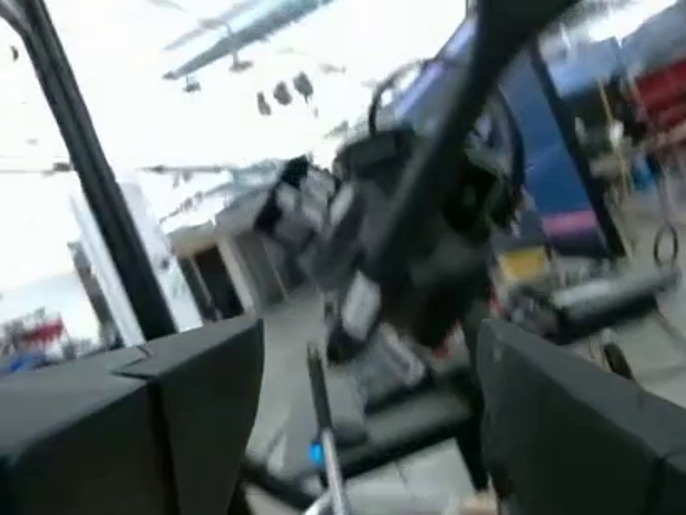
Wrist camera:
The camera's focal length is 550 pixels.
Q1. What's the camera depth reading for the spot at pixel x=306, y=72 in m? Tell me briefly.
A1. It's roughly 4.50 meters from the lens.

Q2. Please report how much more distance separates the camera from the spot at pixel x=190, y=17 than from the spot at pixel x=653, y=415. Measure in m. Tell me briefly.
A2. By about 3.47 meters.

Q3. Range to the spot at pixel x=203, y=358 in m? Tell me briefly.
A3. The spot at pixel x=203, y=358 sits about 0.08 meters away.

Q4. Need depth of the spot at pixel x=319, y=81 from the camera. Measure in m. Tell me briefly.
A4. The depth is 4.54 meters.

